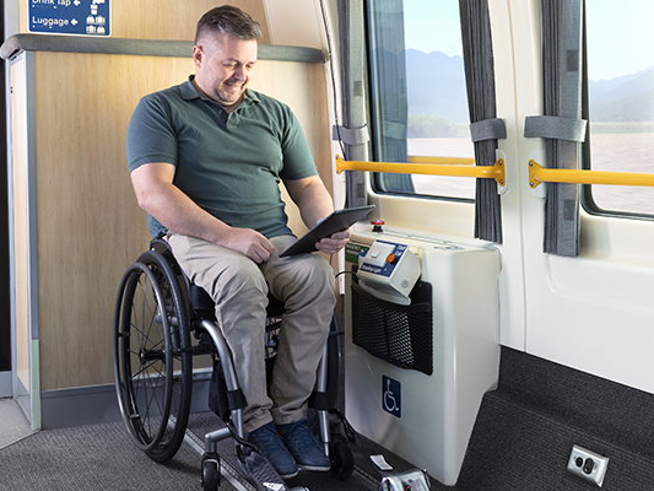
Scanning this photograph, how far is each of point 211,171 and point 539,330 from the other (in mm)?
1157

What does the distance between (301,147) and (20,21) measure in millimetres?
1299

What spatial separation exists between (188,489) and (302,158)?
3.94 feet

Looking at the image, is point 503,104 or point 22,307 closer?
point 503,104

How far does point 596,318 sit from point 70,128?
6.39 feet

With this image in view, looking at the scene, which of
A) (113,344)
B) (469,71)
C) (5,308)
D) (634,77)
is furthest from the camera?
(5,308)

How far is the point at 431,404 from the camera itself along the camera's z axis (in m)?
2.28

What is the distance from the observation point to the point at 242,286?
6.83 ft

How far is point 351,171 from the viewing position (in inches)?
114

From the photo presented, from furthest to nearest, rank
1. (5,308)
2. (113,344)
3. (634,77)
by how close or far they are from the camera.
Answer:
1. (5,308)
2. (113,344)
3. (634,77)

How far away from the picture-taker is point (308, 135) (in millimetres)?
3120

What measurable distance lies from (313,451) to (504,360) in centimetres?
66

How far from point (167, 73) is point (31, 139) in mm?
574

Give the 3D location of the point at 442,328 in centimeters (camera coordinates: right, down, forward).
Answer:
(35, 25, 221)

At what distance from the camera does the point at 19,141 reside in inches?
110

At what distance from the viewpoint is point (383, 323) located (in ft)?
7.93

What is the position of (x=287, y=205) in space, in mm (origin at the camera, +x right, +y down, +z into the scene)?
(-166, -168, 3107)

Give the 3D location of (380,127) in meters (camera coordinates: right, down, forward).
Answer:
(0.21, -0.47, 2.91)

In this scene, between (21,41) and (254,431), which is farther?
(21,41)

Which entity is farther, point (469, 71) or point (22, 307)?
point (22, 307)

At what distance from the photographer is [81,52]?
2713 mm

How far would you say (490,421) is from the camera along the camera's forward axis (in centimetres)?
224

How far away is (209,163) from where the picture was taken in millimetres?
2441
